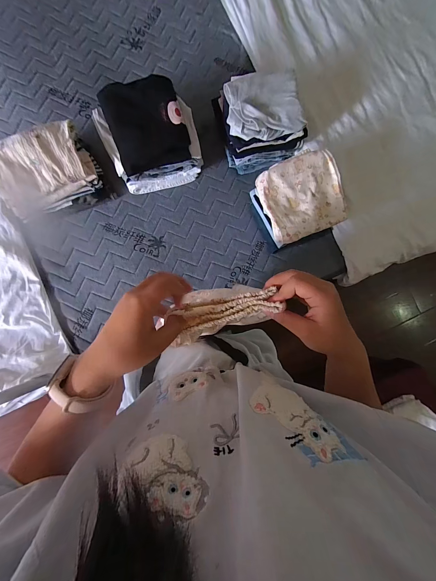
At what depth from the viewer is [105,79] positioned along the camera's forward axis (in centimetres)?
90.8

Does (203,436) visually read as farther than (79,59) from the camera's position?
No

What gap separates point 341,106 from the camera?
978mm

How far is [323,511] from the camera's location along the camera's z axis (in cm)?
16.3

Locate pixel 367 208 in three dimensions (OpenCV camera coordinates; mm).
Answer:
(515, -283, 862)

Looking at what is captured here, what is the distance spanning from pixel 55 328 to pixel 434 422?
1299 millimetres

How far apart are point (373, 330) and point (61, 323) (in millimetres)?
1877

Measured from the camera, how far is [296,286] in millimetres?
262

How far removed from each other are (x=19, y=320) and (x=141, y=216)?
0.504m

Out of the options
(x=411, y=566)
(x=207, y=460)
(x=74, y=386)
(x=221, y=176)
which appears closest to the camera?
(x=411, y=566)

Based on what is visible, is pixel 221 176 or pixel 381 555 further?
pixel 221 176

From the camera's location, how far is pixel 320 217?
2.401 feet

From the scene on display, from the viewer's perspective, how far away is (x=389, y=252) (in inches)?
36.60

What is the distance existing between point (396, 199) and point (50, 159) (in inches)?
42.85

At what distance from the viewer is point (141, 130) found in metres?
0.667

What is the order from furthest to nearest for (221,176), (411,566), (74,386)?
(221,176)
(74,386)
(411,566)

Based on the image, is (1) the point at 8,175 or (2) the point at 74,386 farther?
(1) the point at 8,175

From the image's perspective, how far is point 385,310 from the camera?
168.1cm

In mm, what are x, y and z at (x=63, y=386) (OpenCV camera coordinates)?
(-147, 91, 237)

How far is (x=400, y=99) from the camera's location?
0.987m

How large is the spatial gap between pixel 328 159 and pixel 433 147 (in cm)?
61.0

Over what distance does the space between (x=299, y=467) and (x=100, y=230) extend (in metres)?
0.836

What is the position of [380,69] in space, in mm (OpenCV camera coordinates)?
(650, -887, 1000)
